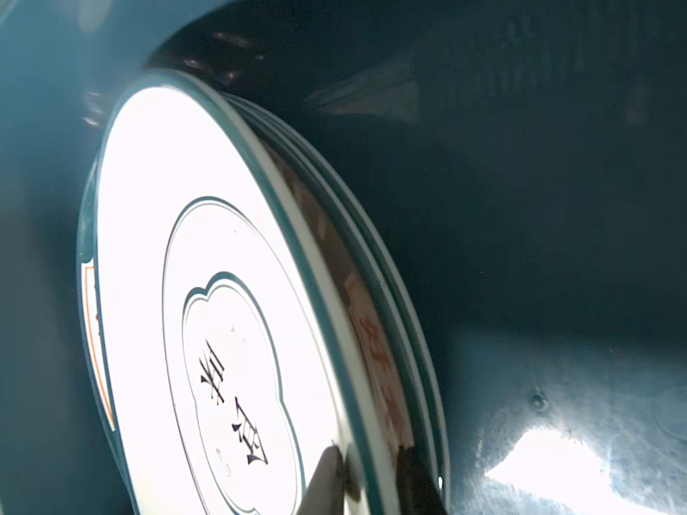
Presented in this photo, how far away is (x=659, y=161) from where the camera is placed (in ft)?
0.276

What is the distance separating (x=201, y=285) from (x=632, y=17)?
15.0 cm

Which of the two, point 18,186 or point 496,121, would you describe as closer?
point 496,121

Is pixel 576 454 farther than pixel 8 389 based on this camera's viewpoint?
No

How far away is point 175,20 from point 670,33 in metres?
0.135

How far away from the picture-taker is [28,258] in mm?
216

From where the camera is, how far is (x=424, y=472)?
0.242ft

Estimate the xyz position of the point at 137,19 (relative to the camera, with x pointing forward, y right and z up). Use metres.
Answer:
(0.130, -0.064, 0.071)

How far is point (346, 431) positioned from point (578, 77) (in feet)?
0.286

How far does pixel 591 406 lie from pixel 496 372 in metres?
0.024

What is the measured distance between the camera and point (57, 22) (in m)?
0.123

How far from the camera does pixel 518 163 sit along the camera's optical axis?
0.333 feet

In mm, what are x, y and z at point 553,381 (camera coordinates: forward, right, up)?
(108, 56, -31)

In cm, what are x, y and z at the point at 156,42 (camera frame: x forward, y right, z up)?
(14.3, -6.5, 7.1)

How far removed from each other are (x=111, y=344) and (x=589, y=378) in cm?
19.8

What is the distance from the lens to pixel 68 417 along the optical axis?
0.748ft

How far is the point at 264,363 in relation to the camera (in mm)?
139

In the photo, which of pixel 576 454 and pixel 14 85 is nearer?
pixel 576 454

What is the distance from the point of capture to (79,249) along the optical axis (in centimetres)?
21.3

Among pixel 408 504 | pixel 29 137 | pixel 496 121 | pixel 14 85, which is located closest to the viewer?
pixel 408 504

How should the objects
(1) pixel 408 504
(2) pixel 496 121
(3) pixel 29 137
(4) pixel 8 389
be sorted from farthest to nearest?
(4) pixel 8 389
(3) pixel 29 137
(2) pixel 496 121
(1) pixel 408 504

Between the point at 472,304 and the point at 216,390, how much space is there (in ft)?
0.352

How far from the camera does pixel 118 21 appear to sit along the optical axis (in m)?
0.129
